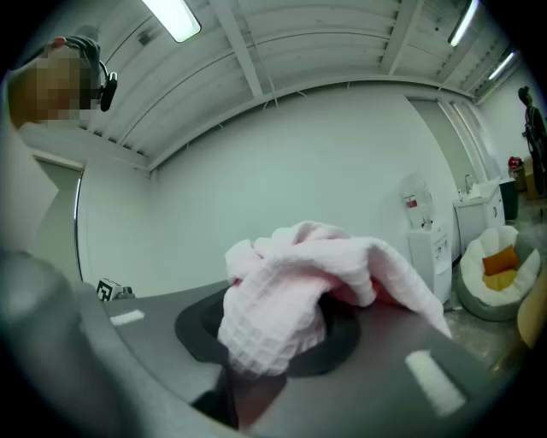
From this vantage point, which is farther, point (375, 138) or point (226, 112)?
point (226, 112)

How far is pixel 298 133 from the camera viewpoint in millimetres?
1364

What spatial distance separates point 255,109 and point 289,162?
1.03 m

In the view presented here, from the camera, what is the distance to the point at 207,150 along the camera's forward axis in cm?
161.6

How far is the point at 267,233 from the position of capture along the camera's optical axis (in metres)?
1.33

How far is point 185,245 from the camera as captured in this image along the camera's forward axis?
5.011 feet

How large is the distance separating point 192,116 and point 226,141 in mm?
586

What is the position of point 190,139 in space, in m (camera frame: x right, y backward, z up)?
(-1.225, -1.565, 1.164)

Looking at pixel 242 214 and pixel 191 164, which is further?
pixel 191 164

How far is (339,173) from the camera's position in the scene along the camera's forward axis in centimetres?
123.3

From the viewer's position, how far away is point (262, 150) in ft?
4.70

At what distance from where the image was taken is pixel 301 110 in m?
1.38

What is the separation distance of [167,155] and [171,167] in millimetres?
216

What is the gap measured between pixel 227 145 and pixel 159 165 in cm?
154.8

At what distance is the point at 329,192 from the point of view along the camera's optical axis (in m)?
1.25

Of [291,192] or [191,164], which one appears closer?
[291,192]

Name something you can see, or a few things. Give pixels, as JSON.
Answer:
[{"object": "cloth", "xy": [299, 291]}]

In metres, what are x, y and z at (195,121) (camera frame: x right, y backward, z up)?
(-1.036, -1.344, 1.303)
